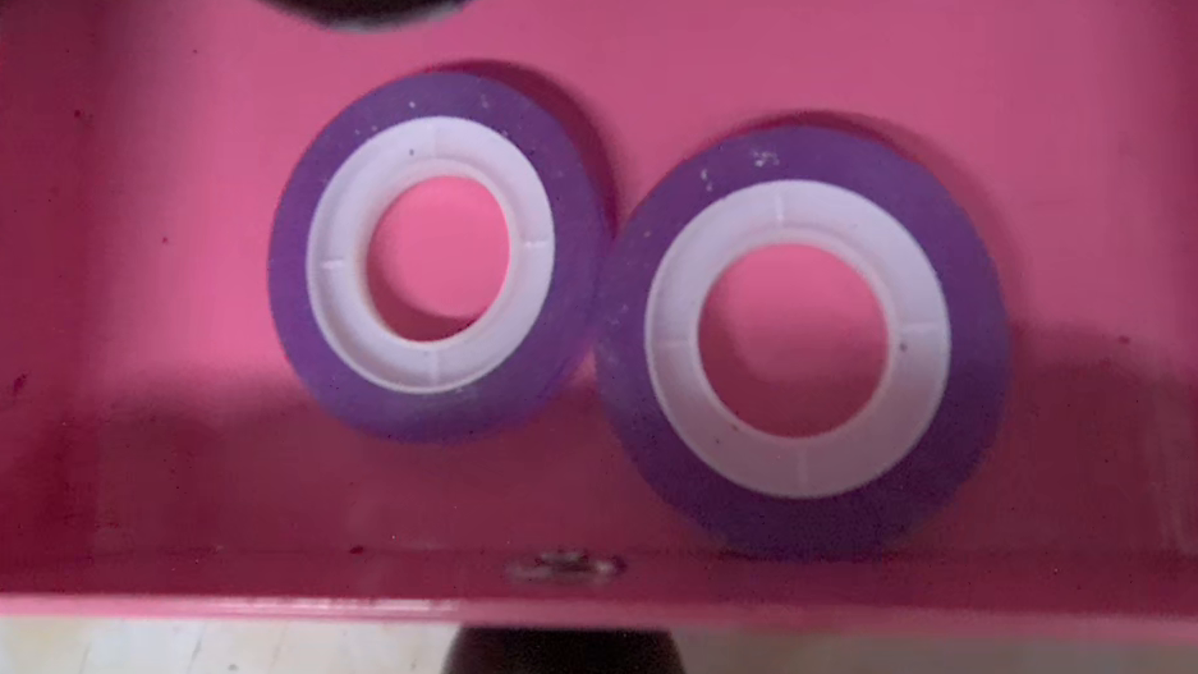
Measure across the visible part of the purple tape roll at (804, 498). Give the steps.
Real span ≈ 5.7 cm
Opposite edges: (599, 342), (1009, 342)
Span in the image = 1009 - 599 = 410 px
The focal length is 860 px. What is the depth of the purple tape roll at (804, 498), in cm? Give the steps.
Depth = focal length · real span / span in the image = 860 · 5.7 / 410 = 12.0 cm
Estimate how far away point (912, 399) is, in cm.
11.9
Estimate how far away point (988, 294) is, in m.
0.119
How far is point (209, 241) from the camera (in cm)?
15.1
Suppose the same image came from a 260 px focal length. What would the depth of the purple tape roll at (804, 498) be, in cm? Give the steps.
Depth = focal length · real span / span in the image = 260 · 5.7 / 410 = 3.6 cm
